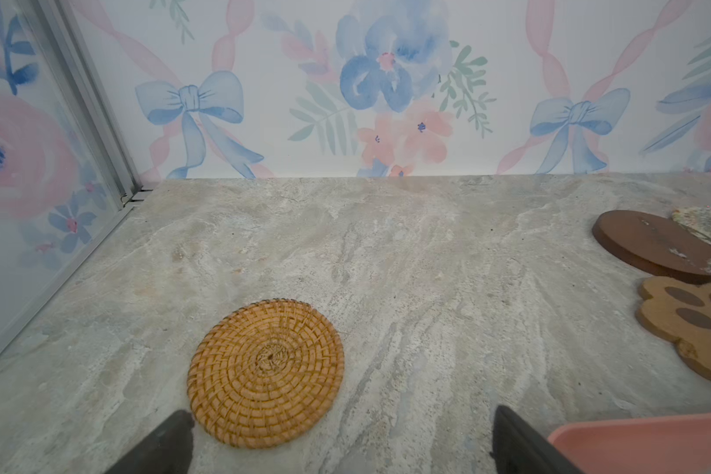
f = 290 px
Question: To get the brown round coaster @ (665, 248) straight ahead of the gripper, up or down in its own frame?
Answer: Down

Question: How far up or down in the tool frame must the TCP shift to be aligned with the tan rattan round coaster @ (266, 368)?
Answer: 0.070 m down

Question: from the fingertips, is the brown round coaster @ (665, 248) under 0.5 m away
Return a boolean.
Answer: True

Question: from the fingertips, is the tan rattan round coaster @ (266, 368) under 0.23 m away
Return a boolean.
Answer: True

